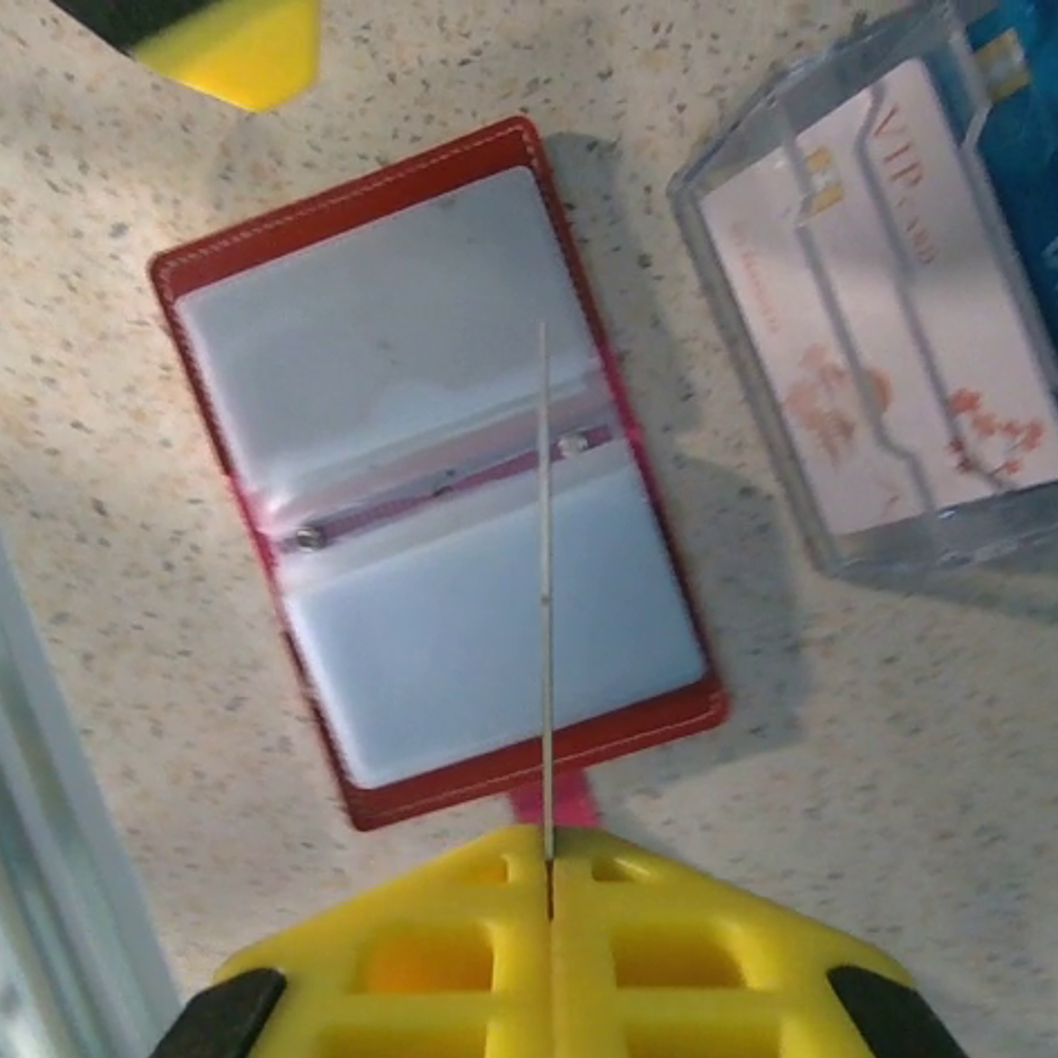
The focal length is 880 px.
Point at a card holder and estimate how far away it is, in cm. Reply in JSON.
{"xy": [424, 469], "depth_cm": 21.6}
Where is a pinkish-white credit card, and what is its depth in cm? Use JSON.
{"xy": [895, 337], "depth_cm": 18.2}
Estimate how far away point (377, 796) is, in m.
0.229
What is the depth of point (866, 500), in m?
0.205
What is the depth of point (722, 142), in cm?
20.3
